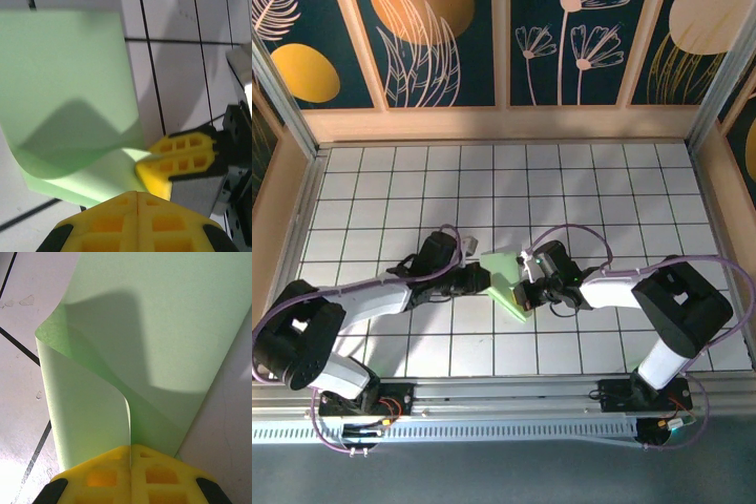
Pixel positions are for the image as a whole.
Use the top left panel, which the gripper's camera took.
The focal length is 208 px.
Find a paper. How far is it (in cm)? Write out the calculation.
Position in the image: (59, 79)
Edges: (39, 12), (81, 204)
Span in pixels = √((81 - 39)² + (204 - 12)²) = 197 px
Physical span ≈ 12.6 cm
Depth = focal length · physical span / span in pixels = 208 · 12.6 / 197 = 13.3 cm
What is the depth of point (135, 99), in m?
0.179
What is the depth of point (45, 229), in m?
0.126
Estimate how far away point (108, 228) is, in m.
0.073
